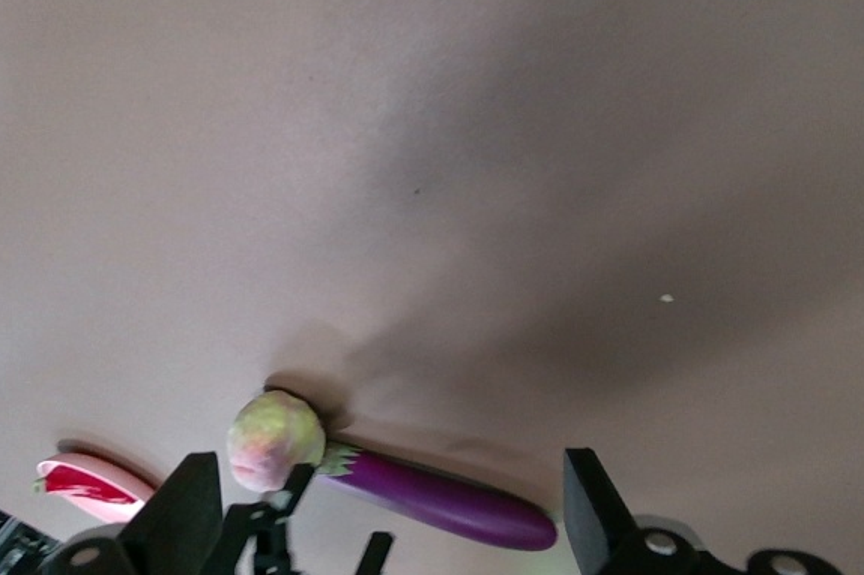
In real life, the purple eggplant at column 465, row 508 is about 20.2 centimetres long.
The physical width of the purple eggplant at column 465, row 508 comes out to 4.1 centimetres.
